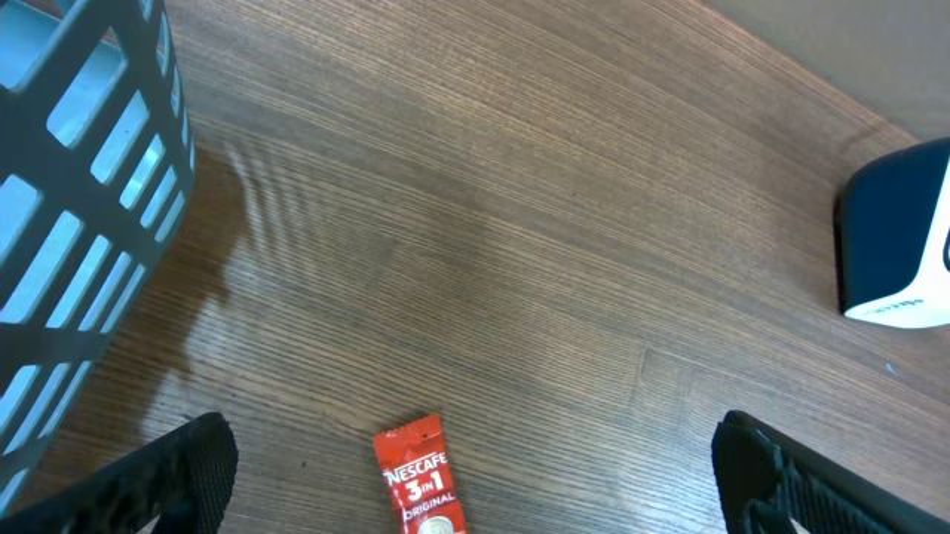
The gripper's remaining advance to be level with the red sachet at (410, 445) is 10.1cm.
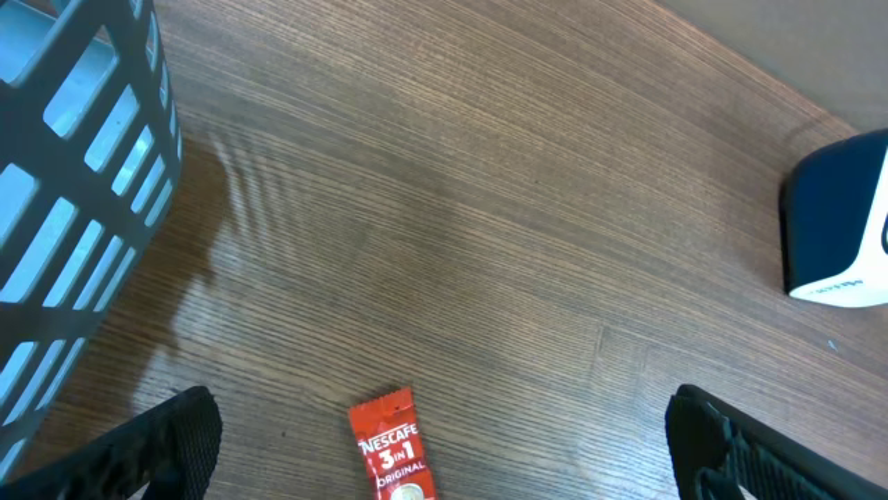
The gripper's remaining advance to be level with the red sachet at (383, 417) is 10.1cm.
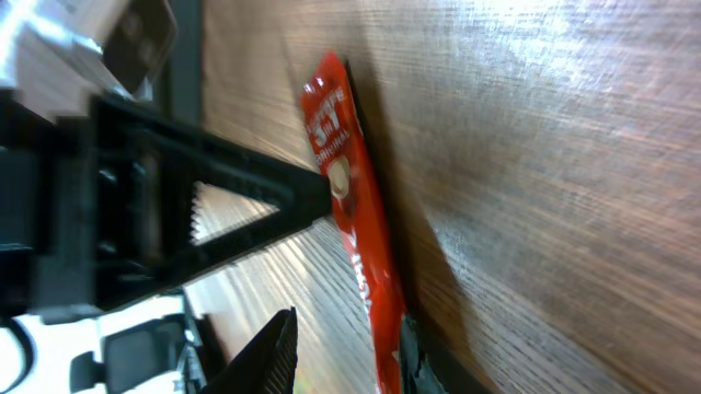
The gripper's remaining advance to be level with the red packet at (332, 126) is 7.8cm.
